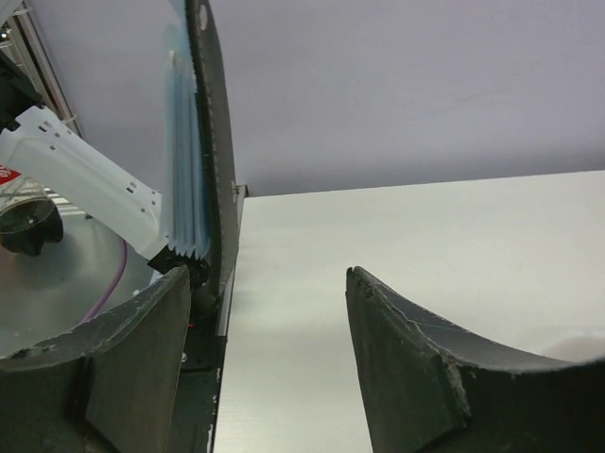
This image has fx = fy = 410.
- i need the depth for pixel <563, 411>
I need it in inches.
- around 2 inches
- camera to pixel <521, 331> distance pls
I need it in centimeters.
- around 51 centimeters
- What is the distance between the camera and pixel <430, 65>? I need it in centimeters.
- around 68 centimeters
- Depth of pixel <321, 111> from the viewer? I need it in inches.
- around 28 inches
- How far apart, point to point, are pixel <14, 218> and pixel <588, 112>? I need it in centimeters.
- around 99 centimeters
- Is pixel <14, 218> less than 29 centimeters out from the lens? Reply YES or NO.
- NO
